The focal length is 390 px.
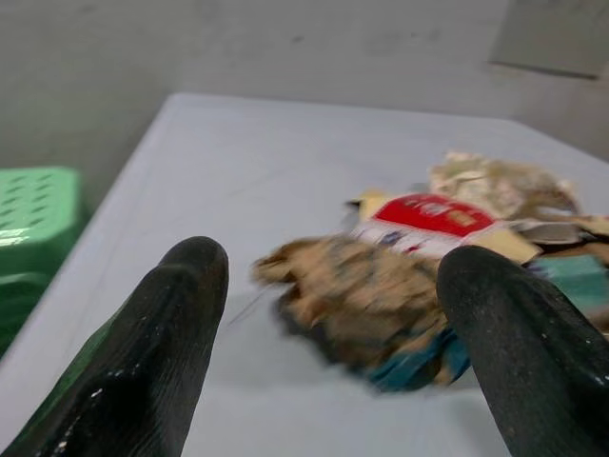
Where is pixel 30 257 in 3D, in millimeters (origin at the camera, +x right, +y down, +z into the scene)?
(-370, 38, 516)

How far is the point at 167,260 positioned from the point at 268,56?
2.823 feet

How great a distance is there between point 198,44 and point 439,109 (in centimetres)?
56.0

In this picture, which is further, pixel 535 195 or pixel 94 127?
pixel 94 127

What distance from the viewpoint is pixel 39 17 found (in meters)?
0.815

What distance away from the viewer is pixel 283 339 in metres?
0.220

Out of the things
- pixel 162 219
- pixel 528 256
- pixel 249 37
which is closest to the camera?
pixel 528 256

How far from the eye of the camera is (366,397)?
0.630 feet

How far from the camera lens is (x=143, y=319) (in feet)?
0.208

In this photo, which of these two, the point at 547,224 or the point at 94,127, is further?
the point at 94,127

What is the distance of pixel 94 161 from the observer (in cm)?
88.5

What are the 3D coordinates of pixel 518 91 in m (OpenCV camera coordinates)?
(0.489, -0.318, 0.887)

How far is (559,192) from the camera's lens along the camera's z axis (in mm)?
359

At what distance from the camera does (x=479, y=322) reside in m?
0.083

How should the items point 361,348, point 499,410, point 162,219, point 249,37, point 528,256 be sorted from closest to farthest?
1. point 499,410
2. point 361,348
3. point 528,256
4. point 162,219
5. point 249,37

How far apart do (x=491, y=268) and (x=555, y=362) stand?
0.025 meters

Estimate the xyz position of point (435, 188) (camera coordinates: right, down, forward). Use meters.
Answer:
(0.134, -0.043, 0.402)

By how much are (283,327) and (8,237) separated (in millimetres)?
485

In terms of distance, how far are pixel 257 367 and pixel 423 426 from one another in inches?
3.38

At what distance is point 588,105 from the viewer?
0.930m

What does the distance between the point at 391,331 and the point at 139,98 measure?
34.10 inches

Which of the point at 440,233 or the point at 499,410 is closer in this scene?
the point at 499,410

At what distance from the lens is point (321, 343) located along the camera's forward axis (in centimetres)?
22.0
